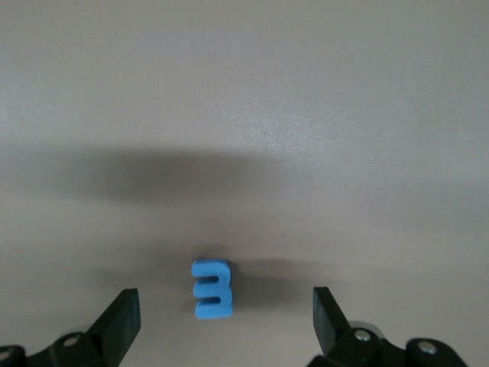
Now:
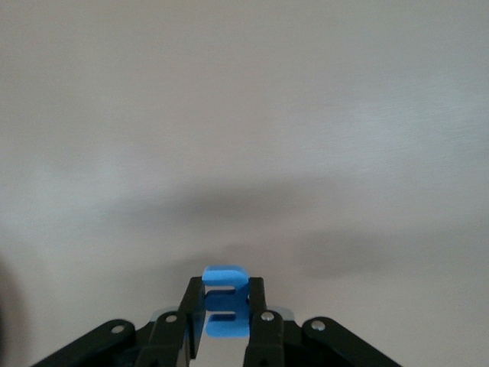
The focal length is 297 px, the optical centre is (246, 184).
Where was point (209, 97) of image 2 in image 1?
out of view
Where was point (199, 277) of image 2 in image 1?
on the gripper
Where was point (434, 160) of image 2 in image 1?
out of view
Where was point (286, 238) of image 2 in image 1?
out of view
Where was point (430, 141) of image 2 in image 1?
out of view
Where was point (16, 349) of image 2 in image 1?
out of view
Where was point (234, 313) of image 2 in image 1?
moved
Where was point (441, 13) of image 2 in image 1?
out of view
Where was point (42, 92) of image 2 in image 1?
out of view
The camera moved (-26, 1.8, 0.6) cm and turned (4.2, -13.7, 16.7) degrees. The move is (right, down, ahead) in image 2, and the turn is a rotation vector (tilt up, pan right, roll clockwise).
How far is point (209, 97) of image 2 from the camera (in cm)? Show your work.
Same point in image 1: out of view, so can't triangulate
Depth by eye ≈ 23.4 cm
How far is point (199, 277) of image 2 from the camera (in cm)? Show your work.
Same point in image 1: it moves with the camera, so can't triangulate
Depth by eye ≈ 15.8 cm
